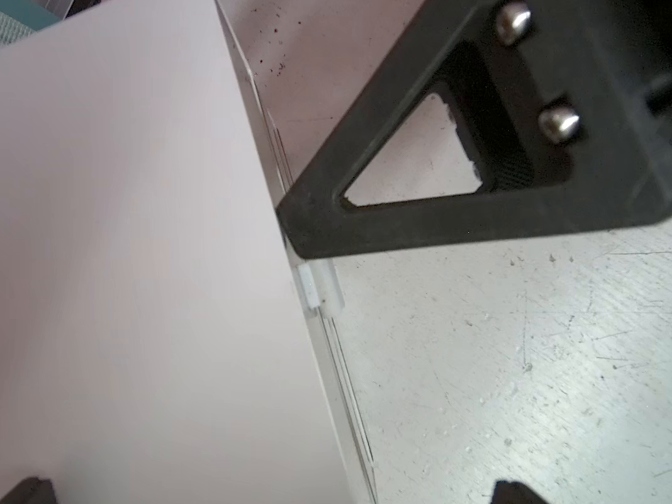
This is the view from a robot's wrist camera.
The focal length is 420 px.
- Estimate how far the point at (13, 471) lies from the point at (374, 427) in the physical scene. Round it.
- Around 17 cm
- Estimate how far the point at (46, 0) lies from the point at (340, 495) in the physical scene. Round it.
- Around 28 cm
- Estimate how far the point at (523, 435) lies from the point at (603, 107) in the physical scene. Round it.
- Around 19 cm
